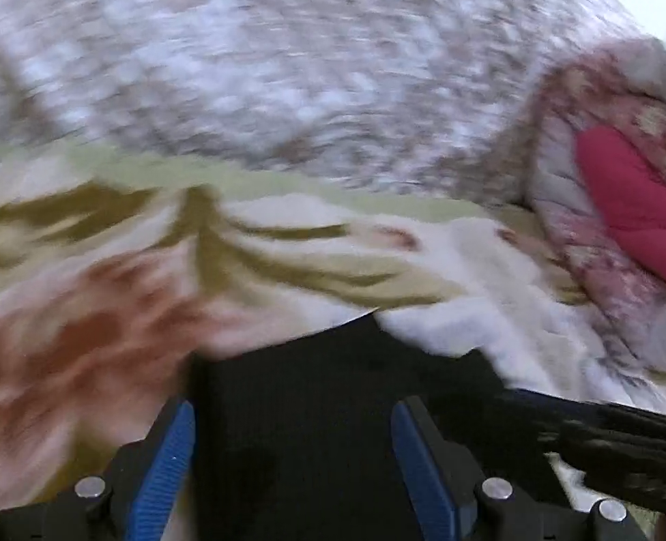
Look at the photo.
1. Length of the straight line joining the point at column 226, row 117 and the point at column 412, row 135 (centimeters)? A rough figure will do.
24 centimeters
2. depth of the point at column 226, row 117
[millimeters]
426 millimeters
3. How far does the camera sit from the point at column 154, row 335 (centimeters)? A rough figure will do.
23 centimeters
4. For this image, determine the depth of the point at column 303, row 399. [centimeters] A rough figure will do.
21 centimeters
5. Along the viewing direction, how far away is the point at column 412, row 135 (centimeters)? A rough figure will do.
53 centimeters
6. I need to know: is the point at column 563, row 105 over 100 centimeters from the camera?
nope
